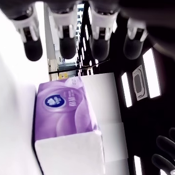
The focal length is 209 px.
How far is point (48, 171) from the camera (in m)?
0.216
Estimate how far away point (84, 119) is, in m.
0.210
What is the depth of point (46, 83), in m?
0.280
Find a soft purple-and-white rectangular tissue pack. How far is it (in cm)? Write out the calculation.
Pixel: (68, 143)
Opposite edges: (33, 143), (100, 131)
Apparent size = sqrt((100 - 33)**2 + (143 - 131)**2) = 68 px
True size ~ 6.6 cm
Depth = focal length * true size / apparent size = 209 * 6.6 / 68 = 20.3 cm
